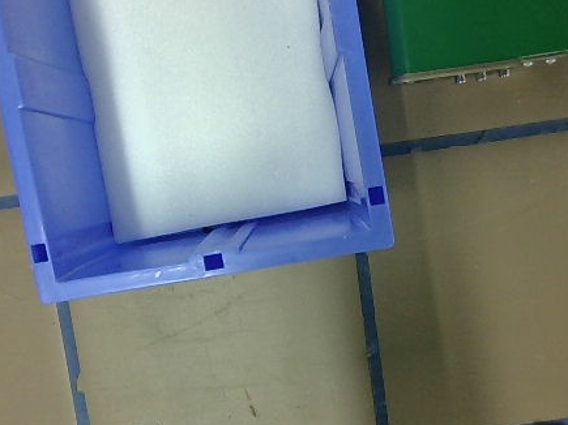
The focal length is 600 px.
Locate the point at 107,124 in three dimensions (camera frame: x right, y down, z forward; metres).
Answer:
(-0.126, -0.063, 0.437)

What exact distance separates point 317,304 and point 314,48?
197 millimetres

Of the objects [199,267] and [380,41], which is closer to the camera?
[199,267]

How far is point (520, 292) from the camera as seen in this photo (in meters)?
0.47

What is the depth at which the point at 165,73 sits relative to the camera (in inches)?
17.03

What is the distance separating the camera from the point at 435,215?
1.547 feet

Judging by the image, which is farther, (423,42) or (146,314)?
(146,314)

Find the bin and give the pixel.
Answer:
(354, 171)

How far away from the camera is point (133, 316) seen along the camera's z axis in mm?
489

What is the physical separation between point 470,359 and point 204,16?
1.093 ft

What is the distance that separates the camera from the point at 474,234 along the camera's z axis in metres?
0.47

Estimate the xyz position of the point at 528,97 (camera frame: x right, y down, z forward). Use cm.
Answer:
(18.7, -8.8, 46.0)

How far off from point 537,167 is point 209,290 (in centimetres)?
27.4

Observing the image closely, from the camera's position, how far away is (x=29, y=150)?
341 millimetres

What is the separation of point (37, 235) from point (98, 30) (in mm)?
170

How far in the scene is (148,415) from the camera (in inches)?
19.57

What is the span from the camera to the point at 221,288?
484 mm

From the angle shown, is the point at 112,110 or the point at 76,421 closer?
the point at 112,110
